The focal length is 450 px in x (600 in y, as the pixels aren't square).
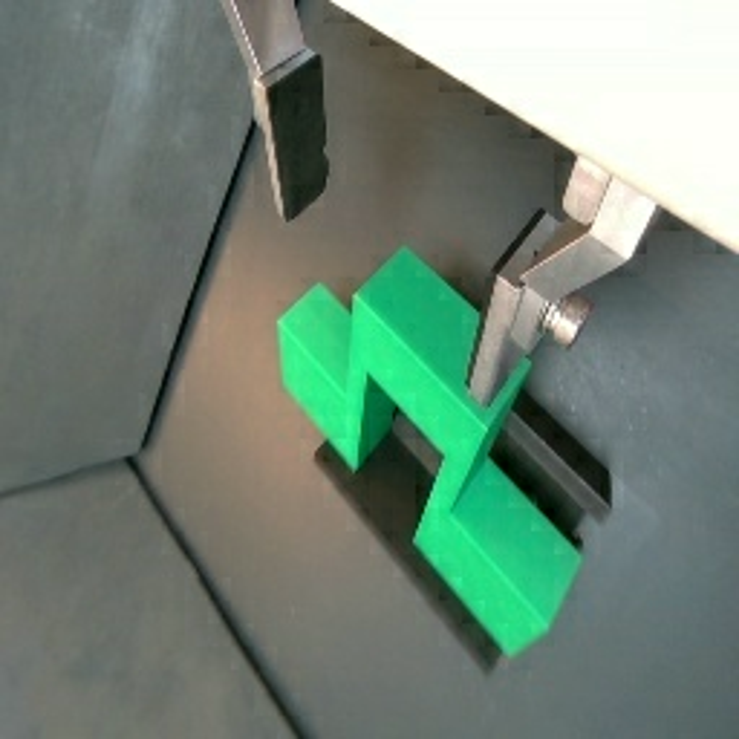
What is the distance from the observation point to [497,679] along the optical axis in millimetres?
245

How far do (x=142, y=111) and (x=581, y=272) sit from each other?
0.289 meters

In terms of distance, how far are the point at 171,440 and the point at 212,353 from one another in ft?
0.235

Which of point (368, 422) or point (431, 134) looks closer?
point (368, 422)

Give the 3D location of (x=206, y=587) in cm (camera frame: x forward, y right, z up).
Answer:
(35.1, -12.1, -12.9)

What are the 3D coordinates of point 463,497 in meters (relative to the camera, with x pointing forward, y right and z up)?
(0.197, 0.045, -0.042)

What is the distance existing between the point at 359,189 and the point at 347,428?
113 millimetres

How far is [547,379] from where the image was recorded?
226mm

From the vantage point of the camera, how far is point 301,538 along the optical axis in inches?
11.98

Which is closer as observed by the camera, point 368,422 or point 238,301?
point 368,422

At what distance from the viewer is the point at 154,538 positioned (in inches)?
14.04

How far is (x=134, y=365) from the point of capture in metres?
0.345

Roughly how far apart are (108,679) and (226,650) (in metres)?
0.082

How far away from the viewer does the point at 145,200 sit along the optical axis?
306 mm

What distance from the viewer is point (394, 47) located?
0.839ft

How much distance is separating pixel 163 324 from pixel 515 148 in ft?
0.851

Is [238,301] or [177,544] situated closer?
[238,301]

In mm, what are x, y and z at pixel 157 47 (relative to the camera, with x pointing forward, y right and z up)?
(276, -126, 149)

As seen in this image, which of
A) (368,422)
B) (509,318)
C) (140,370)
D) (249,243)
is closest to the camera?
(509,318)

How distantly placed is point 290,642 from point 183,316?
19.9 centimetres

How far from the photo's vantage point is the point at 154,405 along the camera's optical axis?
14.68 inches

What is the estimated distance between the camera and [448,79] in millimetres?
242

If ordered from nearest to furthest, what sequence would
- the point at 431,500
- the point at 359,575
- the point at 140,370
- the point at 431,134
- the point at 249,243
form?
the point at 431,500, the point at 431,134, the point at 359,575, the point at 249,243, the point at 140,370
